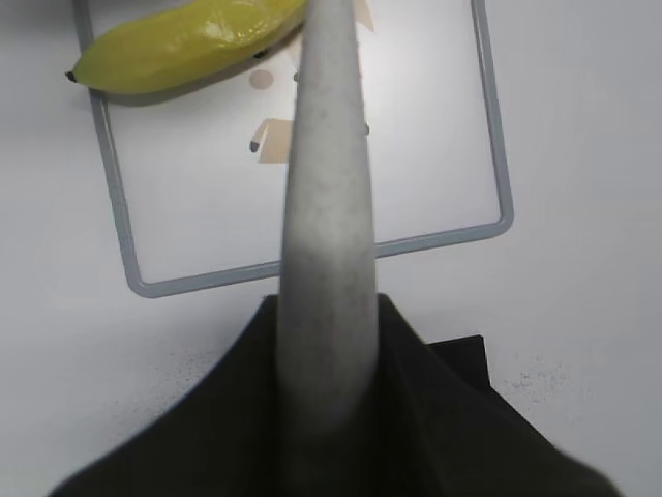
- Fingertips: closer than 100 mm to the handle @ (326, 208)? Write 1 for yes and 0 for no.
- 1
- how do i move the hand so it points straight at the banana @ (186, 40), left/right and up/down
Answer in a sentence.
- In the wrist camera view, aligning the jaws with the banana @ (186, 40) takes a move of 66 mm to the left and 54 mm up.
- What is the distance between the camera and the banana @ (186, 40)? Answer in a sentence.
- Along the camera's viewing axis, the banana @ (186, 40) is 249 mm out.
